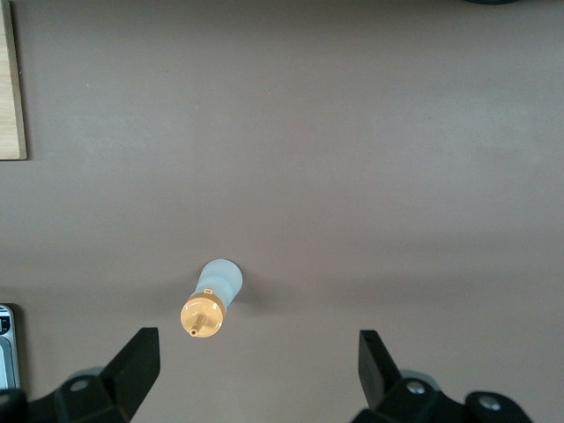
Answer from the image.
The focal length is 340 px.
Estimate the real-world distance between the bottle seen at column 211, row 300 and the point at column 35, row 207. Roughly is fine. 37 cm
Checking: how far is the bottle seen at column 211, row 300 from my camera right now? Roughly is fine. 42 cm
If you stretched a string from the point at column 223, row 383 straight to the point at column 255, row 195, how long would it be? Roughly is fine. 34 cm
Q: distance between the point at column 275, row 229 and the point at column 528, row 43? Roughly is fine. 50 cm
